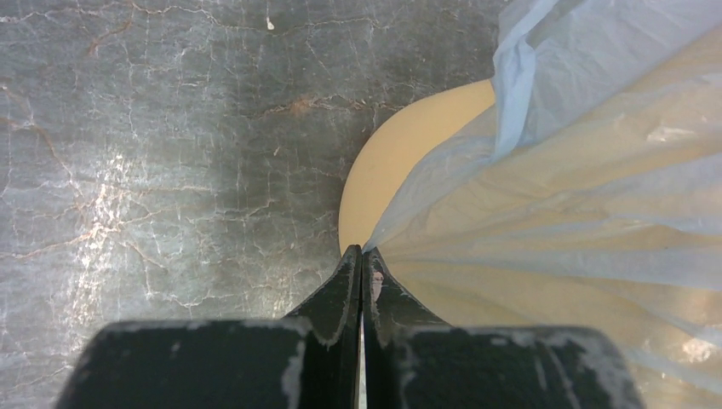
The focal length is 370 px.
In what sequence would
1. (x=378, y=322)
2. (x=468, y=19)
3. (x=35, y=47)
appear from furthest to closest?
(x=468, y=19), (x=35, y=47), (x=378, y=322)

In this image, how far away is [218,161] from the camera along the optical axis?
24.8 cm

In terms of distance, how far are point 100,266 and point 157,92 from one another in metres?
0.114

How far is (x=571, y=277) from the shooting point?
0.805ft

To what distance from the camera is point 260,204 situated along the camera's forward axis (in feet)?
0.870

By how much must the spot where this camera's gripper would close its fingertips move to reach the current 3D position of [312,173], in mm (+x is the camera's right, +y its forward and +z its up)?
(-40, 130, 43)

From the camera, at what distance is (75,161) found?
21.3cm

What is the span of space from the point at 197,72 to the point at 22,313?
0.577 feet

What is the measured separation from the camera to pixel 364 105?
289mm

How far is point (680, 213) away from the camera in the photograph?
0.750ft

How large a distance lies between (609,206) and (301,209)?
8.34 inches

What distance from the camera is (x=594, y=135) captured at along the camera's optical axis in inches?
9.23

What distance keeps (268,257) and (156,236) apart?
76mm

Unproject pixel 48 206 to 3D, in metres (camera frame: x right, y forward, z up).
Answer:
(-0.185, 0.211, 0.000)

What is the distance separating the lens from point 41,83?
20.1 cm

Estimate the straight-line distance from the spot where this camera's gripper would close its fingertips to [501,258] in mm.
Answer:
132

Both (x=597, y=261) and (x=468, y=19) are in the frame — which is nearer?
(x=597, y=261)

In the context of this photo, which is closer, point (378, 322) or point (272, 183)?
point (378, 322)

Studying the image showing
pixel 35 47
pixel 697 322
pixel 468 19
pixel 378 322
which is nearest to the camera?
pixel 378 322

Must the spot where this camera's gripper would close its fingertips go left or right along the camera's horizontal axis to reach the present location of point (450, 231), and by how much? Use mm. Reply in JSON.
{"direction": "right", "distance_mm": 55}

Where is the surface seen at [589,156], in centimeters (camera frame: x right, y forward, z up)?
(14.4, 23.6, 3.2)

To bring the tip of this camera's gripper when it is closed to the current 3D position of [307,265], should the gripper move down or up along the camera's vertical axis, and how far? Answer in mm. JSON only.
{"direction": "down", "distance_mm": 28}

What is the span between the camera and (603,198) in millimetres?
239

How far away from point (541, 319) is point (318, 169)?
188 millimetres

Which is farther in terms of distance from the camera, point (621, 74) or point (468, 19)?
point (468, 19)

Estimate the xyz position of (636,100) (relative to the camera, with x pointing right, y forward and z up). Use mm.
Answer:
(169, 229, 66)

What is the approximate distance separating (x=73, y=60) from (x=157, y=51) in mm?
43
